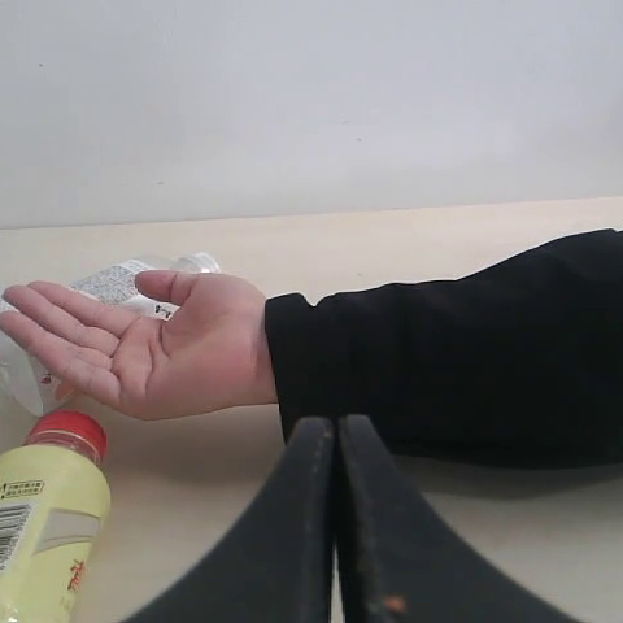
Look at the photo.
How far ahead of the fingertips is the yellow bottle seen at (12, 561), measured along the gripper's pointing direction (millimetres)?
Roughly 103 mm ahead of the tips.
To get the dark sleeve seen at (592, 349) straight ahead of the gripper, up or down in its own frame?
It's down.
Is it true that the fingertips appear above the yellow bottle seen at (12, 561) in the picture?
Yes.
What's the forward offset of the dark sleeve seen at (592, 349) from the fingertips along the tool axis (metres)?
About 0.165 m along the axis.
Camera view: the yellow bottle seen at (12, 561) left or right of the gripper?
Pretty sure it's left.
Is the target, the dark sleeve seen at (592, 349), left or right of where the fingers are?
Right, that's it.
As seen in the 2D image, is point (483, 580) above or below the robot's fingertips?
Point (483, 580) appears below the robot's fingertips in the 2D image.
